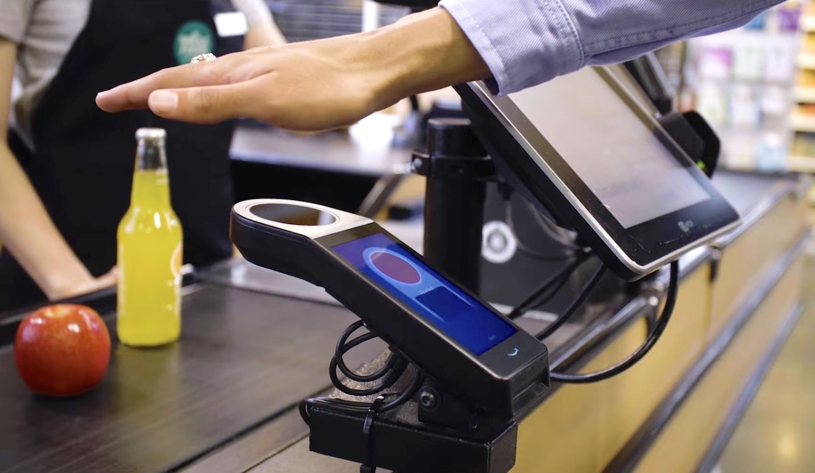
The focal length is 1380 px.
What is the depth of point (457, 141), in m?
1.265
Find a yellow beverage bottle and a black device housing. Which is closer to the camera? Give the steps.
Yellow beverage bottle: at (150, 251), depth ≈ 142.4 cm
Black device housing: at (397, 317), depth ≈ 96.5 cm
Compare the depths: 96.5 < 142.4
Closer: black device housing
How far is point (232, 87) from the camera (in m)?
0.909
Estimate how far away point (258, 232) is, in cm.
98.7
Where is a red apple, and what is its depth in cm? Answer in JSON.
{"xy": [62, 349], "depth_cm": 127.7}
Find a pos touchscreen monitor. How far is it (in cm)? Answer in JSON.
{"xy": [601, 168], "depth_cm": 120.1}
